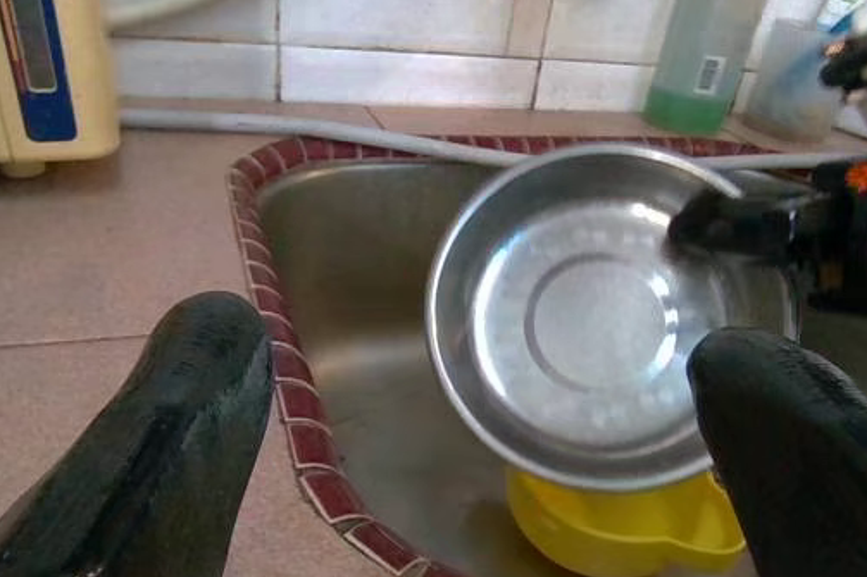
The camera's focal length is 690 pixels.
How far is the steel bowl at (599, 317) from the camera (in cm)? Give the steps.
Real span ≈ 13.0 cm
Endpoints: (507, 459), (697, 166)
Span in the image = √((697 - 507)² + (459 - 166)²) = 349 px
Distance = focal length × real span / span in the image = 690 × 13.0 / 349 = 25.7 cm
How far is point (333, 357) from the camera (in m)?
0.436
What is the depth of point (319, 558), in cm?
16.4
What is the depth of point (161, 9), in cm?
40.1
